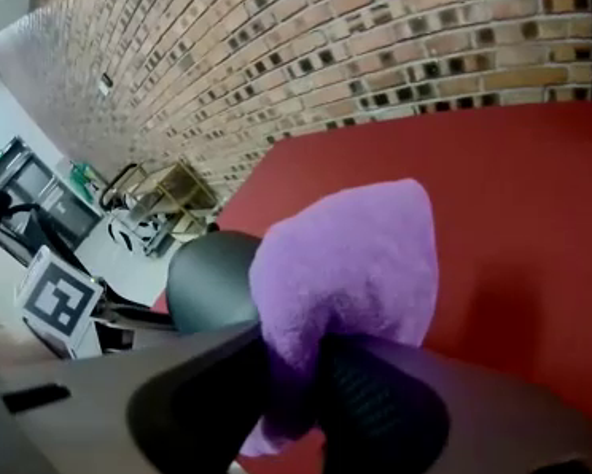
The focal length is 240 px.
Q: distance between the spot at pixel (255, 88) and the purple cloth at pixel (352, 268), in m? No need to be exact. approx. 0.92m
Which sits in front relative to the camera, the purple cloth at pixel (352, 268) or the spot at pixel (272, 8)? the purple cloth at pixel (352, 268)
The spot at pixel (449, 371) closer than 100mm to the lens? yes
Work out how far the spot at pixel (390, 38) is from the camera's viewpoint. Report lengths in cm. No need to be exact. approx. 47cm
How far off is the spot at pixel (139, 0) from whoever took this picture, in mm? approx. 582mm
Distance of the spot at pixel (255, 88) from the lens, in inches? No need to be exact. approx. 31in
